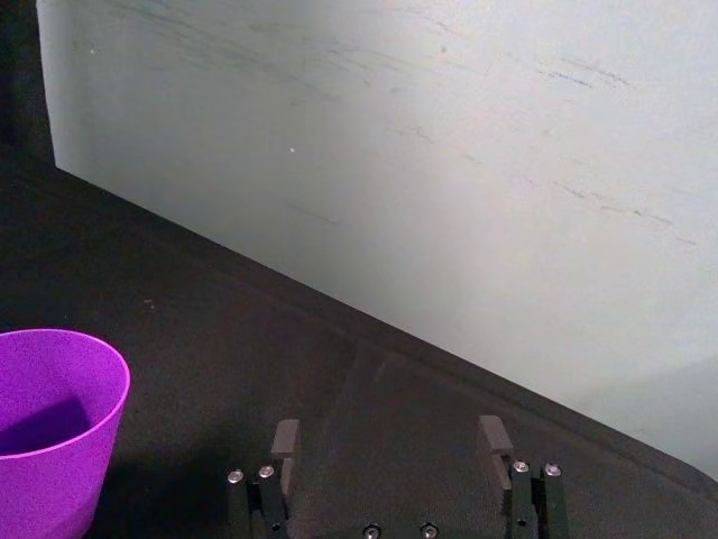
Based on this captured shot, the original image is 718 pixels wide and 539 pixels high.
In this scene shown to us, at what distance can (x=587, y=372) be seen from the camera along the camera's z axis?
68.6 centimetres

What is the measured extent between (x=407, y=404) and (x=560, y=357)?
45.0 centimetres

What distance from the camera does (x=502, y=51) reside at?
0.570 m

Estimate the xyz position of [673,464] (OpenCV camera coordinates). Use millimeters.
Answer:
(263, 162, 365)

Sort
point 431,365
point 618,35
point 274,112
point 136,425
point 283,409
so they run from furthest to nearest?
point 274,112, point 618,35, point 431,365, point 283,409, point 136,425

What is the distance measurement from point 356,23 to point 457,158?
0.776ft

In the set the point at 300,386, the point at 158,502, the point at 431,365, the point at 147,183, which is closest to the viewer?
the point at 158,502

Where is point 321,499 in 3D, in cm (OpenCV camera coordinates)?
(-2.2, 13.4, 25.7)

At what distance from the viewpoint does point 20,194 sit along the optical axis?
42.2cm

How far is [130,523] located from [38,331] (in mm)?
111

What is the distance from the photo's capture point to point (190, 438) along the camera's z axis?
0.876 ft

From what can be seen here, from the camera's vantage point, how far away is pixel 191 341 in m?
0.331

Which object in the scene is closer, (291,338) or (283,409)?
(283,409)

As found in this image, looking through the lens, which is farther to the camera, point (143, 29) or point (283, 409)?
point (143, 29)

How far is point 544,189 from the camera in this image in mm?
612

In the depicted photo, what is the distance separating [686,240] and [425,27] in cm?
44.6

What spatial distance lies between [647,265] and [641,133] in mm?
179

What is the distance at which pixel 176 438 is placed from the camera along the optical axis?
0.264m

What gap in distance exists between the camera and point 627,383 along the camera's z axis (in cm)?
67.2

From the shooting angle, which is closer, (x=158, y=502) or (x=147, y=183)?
(x=158, y=502)

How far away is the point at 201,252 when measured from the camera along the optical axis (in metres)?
0.430

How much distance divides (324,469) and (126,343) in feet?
0.546

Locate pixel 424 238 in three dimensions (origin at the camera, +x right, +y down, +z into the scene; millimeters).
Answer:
(104, -50, 694)
